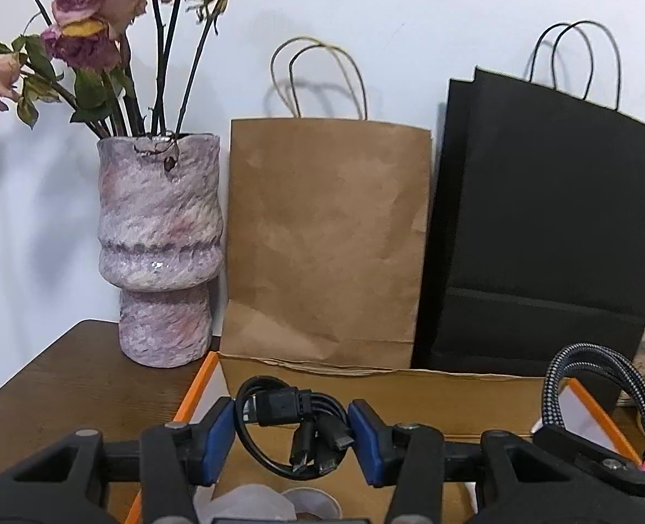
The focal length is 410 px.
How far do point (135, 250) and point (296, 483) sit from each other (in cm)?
24.9

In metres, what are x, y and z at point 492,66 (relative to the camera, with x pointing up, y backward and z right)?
(0.228, -0.403, 0.196)

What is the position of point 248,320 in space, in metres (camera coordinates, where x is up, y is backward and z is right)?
(-0.063, -0.438, -0.081)

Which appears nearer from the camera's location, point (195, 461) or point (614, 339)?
point (195, 461)

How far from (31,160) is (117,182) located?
0.893ft

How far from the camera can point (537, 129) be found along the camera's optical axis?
0.319 meters

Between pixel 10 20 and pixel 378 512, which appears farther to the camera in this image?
pixel 10 20

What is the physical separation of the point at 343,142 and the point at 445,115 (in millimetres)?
118

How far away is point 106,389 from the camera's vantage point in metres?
0.356

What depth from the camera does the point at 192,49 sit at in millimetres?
417

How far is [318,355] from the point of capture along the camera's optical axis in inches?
16.32

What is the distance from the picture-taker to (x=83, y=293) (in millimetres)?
516

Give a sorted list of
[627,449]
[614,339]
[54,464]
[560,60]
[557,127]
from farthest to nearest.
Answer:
[560,60] > [614,339] > [557,127] > [627,449] > [54,464]

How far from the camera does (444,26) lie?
395mm

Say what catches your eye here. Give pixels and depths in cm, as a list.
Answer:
- table (66, 379): 35.7 cm
- brown paper bag (329, 237): 40.2 cm
- black paper bag (543, 237): 34.2 cm
- open cardboard box (384, 379): 32.6 cm

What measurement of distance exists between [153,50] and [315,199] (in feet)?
0.908

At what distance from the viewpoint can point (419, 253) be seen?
0.403m

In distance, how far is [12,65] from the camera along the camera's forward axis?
0.247 m
